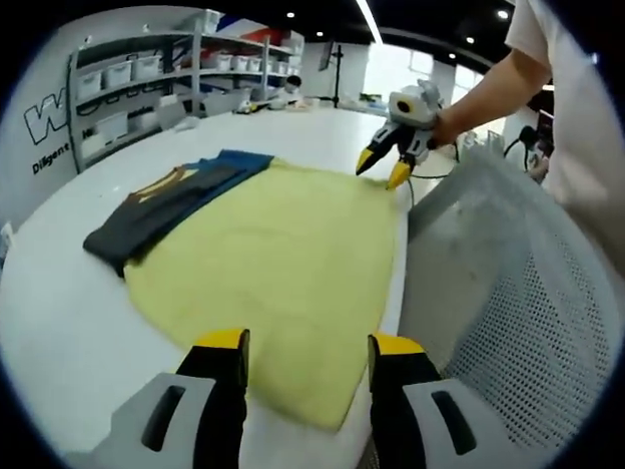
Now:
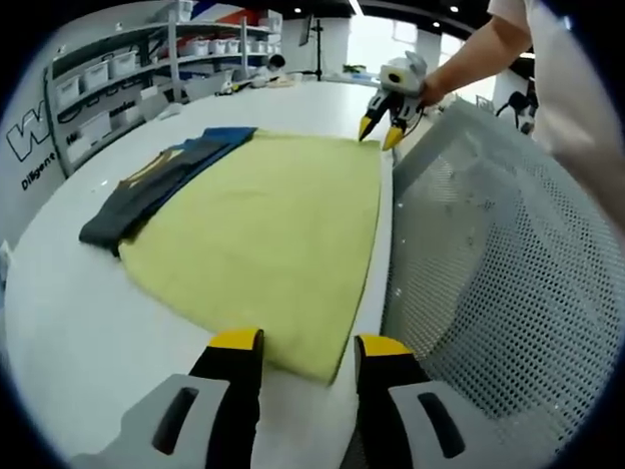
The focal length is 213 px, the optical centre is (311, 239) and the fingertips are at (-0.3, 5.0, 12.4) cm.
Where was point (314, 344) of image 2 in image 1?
[323, 395]
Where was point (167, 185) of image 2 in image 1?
[178, 208]
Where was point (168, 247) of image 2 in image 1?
[176, 277]
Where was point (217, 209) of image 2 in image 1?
[229, 245]
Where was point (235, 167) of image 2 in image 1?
[250, 198]
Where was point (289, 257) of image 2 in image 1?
[301, 304]
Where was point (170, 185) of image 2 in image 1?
[182, 209]
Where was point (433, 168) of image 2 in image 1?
[446, 216]
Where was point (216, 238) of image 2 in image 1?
[227, 276]
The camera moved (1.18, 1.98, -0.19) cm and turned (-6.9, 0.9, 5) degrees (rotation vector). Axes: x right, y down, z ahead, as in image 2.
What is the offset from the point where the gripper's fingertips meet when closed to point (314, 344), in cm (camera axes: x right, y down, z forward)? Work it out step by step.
Same point in image 1: (323, 395)
Lens distortion: too large to triangulate
Depth by eye ~ 12.7 cm
Right of the camera ~ 0.2 cm
Down from the camera ~ 6.8 cm
From the fingertips = (right, down, depth) - fingertips = (0.2, 6.8, 12.7) - (-0.3, 5.0, 12.4) = (0.5, 1.8, 0.3) cm
Between the fingers? maybe
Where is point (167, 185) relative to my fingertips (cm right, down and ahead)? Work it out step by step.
Same point in image 1: (178, 208)
Lens distortion: too large to triangulate
Depth by eye ~ 24.5 cm
Right of the camera ~ -20.4 cm
Down from the camera ~ -7.6 cm
From the fingertips = (right, down, depth) - fingertips = (-20.4, -7.6, 24.5) - (-0.3, 5.0, 12.4) = (-20.1, -12.6, 12.1) cm
Between the fingers? no
